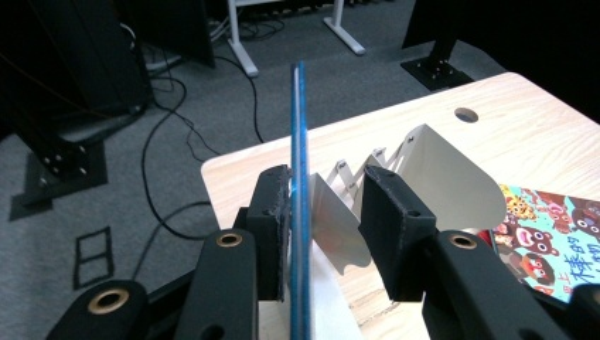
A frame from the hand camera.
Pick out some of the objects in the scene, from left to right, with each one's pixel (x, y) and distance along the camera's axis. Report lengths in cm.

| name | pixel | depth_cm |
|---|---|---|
| black monitor stand | [57, 166] | 123.8 |
| black cable | [252, 27] | 222.6 |
| white metal bookend | [334, 21] | 219.5 |
| black monitor stand | [435, 71] | 186.4 |
| white metal bookend | [460, 194] | 36.3 |
| colorful children's book | [551, 242] | 42.9 |

